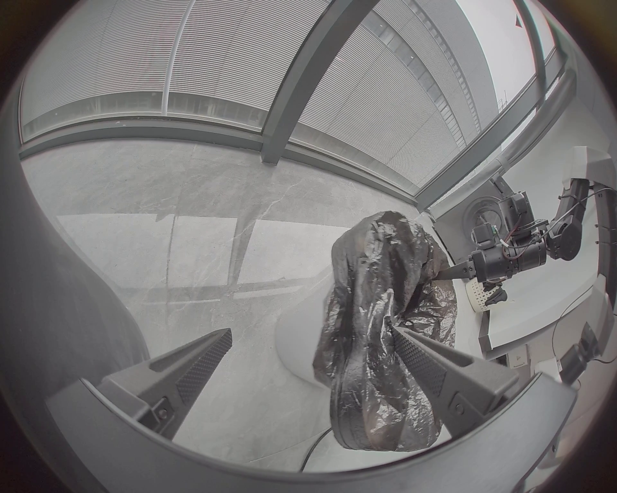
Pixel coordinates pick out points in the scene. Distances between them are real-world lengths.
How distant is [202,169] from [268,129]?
0.305 m

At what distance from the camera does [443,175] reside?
1.185 m

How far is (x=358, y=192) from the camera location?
2.929 feet

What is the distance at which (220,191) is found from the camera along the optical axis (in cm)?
44.6

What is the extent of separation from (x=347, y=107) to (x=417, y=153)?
0.683 metres

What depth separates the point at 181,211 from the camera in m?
0.352

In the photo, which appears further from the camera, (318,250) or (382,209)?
(382,209)

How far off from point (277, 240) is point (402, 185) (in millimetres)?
1309

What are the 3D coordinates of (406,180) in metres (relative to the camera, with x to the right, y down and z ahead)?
(0.806, -0.553, 1.212)

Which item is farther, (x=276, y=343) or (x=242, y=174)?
(x=242, y=174)

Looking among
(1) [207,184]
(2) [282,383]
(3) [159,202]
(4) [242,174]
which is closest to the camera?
(2) [282,383]

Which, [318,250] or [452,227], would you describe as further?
[452,227]

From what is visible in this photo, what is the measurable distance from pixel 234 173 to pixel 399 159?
1.047m

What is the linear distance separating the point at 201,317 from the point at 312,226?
41.6 cm

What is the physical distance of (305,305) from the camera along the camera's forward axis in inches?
15.45

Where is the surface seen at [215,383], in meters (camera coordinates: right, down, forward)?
(-0.167, 0.243, 0.218)

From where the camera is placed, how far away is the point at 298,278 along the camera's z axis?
425 millimetres

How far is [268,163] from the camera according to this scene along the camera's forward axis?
63.1 cm

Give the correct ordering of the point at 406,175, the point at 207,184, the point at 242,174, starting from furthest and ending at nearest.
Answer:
the point at 406,175
the point at 242,174
the point at 207,184

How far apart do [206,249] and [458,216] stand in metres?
1.885

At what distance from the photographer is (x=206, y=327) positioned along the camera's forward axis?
0.265 m

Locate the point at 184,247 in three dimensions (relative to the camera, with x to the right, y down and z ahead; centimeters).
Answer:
(-27.7, 0.3, 31.8)

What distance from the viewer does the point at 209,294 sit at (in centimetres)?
29.9
